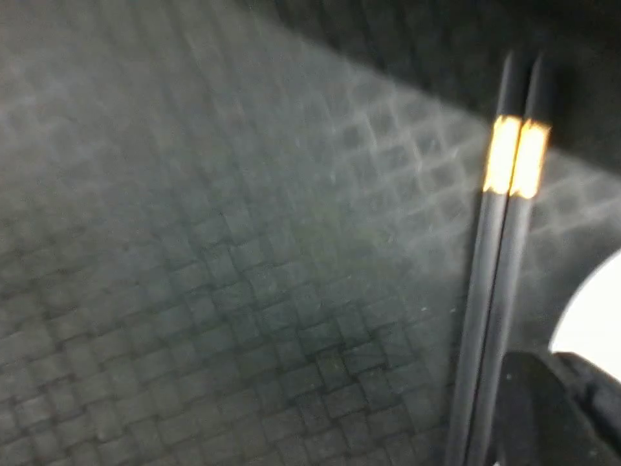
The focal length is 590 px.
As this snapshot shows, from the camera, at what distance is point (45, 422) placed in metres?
0.200

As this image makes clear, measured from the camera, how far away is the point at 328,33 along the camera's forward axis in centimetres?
19.3

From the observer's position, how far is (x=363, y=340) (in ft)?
0.634

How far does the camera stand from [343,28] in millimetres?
193

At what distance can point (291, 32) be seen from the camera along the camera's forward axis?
19.5cm

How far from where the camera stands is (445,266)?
191 mm

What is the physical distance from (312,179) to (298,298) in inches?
1.56

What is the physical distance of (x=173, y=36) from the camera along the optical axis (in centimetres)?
19.8

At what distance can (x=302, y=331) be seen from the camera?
19.4cm

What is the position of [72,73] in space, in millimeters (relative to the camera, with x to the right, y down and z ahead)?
(-79, -53, 200)

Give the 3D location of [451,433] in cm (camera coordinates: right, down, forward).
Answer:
(4.6, 6.6, 19.1)

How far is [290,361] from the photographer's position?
19.5cm

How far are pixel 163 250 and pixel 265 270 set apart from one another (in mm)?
35

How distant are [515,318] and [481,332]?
0.012 metres

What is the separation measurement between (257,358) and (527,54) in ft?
0.431

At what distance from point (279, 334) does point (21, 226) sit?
0.094 meters

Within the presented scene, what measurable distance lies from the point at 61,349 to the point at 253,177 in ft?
0.284

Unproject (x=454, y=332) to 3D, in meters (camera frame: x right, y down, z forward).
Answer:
(0.047, 0.033, 0.191)
